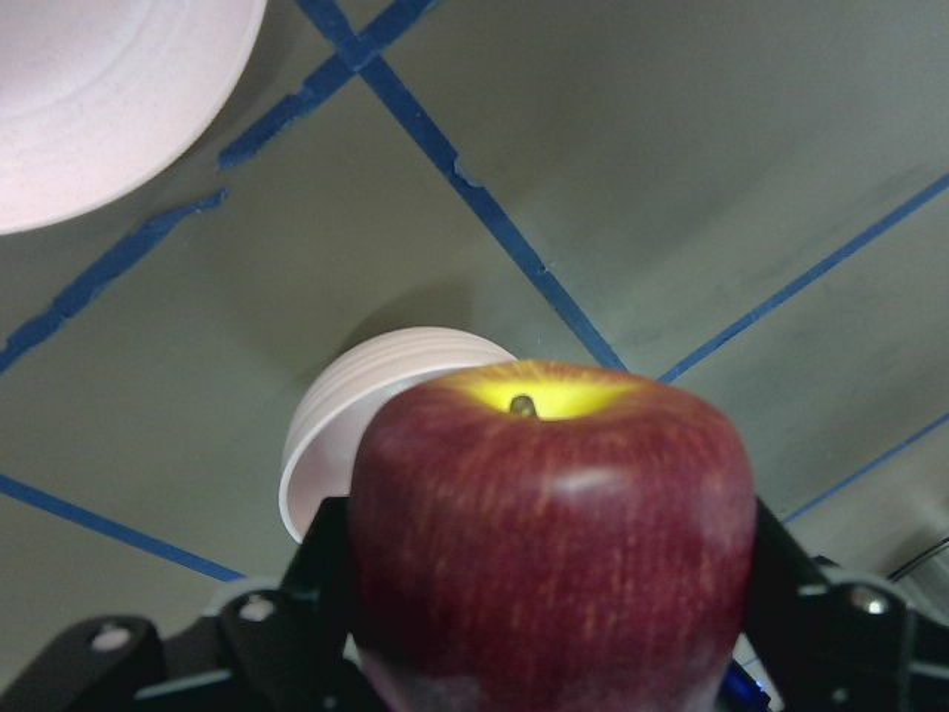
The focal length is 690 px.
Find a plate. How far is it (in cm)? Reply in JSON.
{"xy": [113, 85], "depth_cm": 21.2}
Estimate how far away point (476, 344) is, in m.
0.261
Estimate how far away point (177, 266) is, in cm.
26.5
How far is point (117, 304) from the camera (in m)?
0.267
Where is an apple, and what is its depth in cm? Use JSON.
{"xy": [552, 525], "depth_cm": 10.7}
